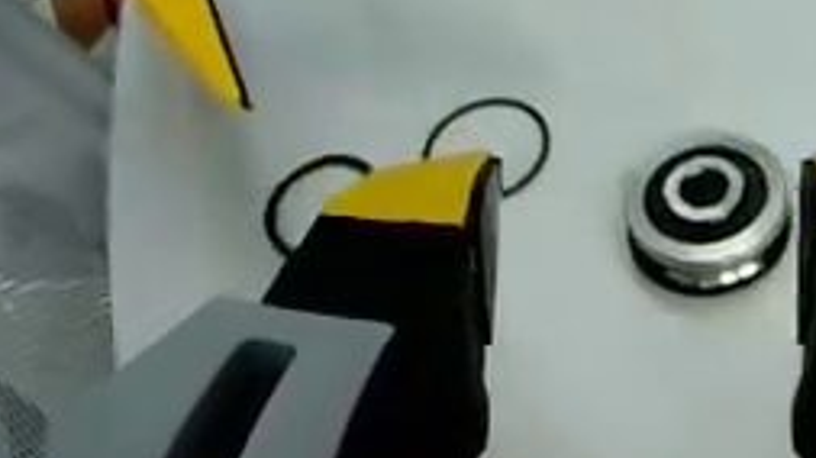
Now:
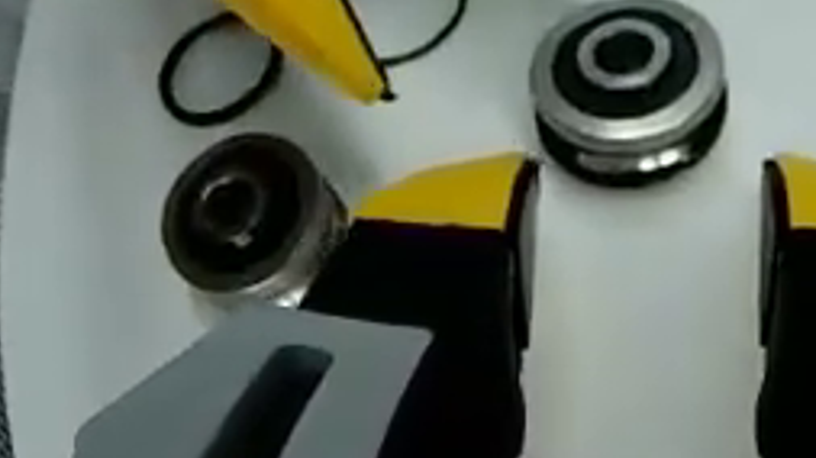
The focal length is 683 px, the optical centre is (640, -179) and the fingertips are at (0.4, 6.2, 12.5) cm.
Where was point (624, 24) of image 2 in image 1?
[701, 162]
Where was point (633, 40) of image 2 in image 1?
[712, 177]
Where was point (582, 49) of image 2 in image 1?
[668, 186]
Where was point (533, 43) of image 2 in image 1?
[616, 172]
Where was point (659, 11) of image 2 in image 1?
[728, 146]
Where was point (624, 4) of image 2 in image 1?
[698, 141]
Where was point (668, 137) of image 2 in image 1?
[746, 255]
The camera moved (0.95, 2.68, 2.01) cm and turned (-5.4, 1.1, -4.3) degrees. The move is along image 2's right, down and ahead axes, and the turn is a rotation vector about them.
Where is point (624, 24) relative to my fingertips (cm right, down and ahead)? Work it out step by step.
In image 1: (701, 162)
Lens distortion: too large to triangulate
Depth ~ 14.7 cm
Right of the camera = (x - centre x) * depth / focal length = (624 - 640) * 14.7 / 683 = -0.3 cm
Down from the camera = (y - centre y) * depth / focal length = (24 - (-179)) * 14.7 / 683 = 4.4 cm
From the fingertips = (right, down, depth) - fingertips = (-0.3, 4.4, 14.7) - (0.4, 6.2, 12.5) = (-0.7, -1.8, 2.2) cm
Is that point where the fingertips would close? no
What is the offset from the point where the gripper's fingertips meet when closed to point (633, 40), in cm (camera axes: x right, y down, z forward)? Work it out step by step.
In image 1: (712, 177)
Lens distortion: too large to triangulate
Depth ~ 14.3 cm
Right of the camera = (x - centre x) * depth / focal length = (633 - 640) * 14.3 / 683 = -0.1 cm
Down from the camera = (y - centre y) * depth / focal length = (40 - (-179)) * 14.3 / 683 = 4.6 cm
From the fingertips = (right, down, depth) - fingertips = (-0.1, 4.6, 14.3) - (0.4, 6.2, 12.5) = (-0.5, -1.6, 1.8) cm
Is that point where the fingertips would close? no
